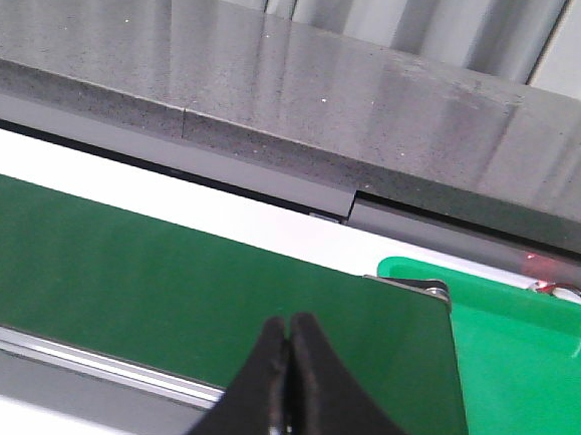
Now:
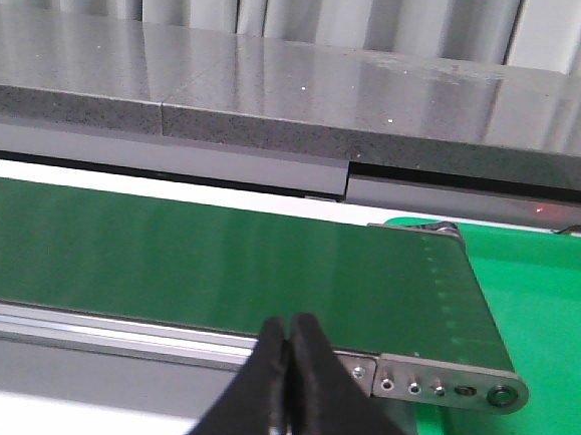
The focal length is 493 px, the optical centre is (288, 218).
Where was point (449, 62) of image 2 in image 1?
[472, 76]
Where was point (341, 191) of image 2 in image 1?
[345, 213]
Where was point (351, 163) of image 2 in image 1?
[358, 192]
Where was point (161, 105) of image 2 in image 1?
[183, 111]
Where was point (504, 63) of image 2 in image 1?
[527, 83]
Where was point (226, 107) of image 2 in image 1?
[246, 120]
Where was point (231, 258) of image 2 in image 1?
[234, 303]
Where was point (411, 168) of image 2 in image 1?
[415, 205]
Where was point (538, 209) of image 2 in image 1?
[529, 256]
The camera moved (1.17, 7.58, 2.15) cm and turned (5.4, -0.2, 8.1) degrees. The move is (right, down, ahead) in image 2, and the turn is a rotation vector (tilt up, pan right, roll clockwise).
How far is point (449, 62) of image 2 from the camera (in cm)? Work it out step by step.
In image 1: (472, 76)
Lens distortion: small
With the camera's turn undone = (472, 76) rotated by (-5.4, 0.2, -8.1) degrees = (451, 101)
Parallax in y = 101 - 62 = 39 px
Pixels from centre = 101 - 218 = -117 px
Depth = (focal length * move down - pixels from centre * move ahead) / parallax = (493 * 7.58 - (-117) * 2.15) / 39 = (3736.94 - (-251.55)) / 39 = 3988.49 / 39 = 102.3 cm
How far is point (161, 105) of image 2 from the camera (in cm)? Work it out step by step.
In image 1: (183, 111)
Lens distortion: small
With the camera's turn undone = (183, 111) rotated by (-5.4, 0.2, -8.1) degrees = (176, 174)
Parallax in y = 174 - 105 = 69 px
Pixels from centre = 174 - 218 = -44 px
Depth = (focal length * move down - pixels from centre * move ahead) / parallax = (493 * 7.58 - (-44) * 2.15) / 69 = (3736.94 - (-94.6)) / 69 = 3831.54 / 69 = 55.5 cm
